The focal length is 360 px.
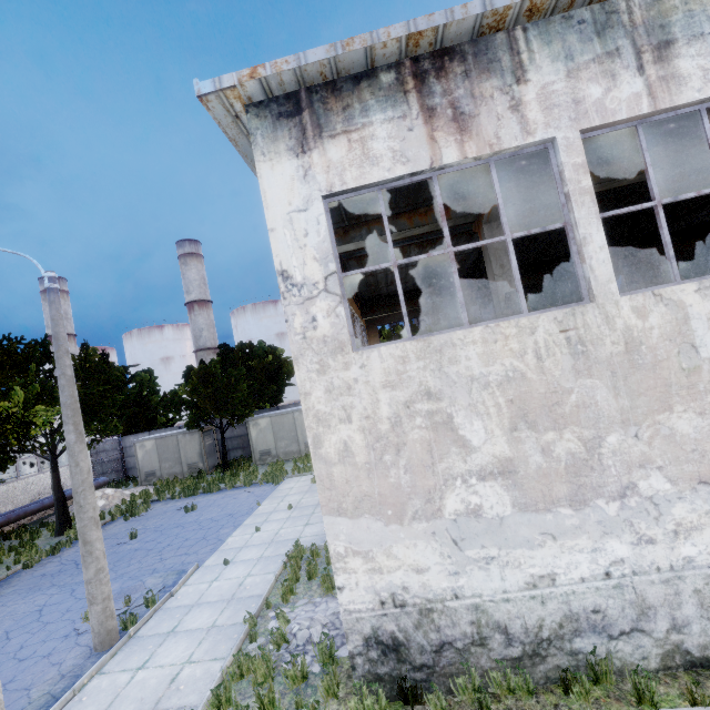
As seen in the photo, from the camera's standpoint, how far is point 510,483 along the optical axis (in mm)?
5371

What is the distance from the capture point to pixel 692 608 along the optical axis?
505cm

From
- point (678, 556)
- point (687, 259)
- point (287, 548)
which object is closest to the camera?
point (678, 556)

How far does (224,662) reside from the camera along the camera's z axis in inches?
266

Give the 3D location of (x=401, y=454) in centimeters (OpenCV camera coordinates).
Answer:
(72, 156, 556)

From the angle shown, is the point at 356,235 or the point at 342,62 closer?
the point at 342,62

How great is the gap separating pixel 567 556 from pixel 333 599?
546 centimetres

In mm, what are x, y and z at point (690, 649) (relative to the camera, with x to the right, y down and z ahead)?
(4756, 4174, 5031)

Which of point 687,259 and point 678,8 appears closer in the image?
point 678,8

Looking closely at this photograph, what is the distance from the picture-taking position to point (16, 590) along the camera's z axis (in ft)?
40.5

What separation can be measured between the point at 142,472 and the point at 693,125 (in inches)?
1336

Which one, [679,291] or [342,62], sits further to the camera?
[342,62]

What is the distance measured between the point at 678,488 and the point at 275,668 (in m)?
7.39

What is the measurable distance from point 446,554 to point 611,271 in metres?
4.95

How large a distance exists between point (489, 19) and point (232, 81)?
13.3 feet

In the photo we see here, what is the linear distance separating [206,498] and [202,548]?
723cm

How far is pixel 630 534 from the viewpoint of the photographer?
517cm

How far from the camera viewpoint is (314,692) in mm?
5883

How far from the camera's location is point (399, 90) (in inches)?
227

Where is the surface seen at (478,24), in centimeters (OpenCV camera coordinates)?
(189, -505, 543)

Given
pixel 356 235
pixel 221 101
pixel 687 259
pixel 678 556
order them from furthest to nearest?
pixel 687 259
pixel 356 235
pixel 221 101
pixel 678 556

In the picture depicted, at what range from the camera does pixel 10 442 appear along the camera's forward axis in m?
14.4

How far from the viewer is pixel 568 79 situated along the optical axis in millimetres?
5484
